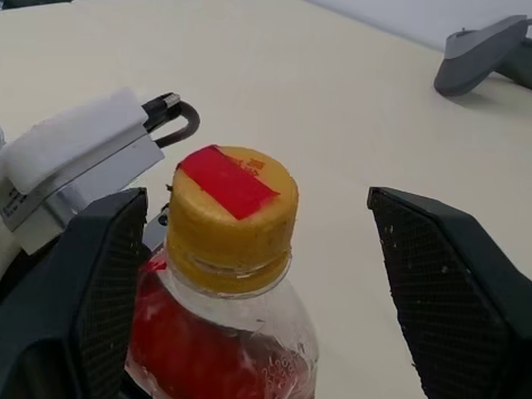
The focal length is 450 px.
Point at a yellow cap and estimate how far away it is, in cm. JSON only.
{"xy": [228, 255], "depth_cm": 9.3}
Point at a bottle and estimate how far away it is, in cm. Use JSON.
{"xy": [223, 347], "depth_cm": 10.5}
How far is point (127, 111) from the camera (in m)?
0.131
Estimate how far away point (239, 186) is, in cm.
9.7
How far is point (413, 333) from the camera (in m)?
0.082
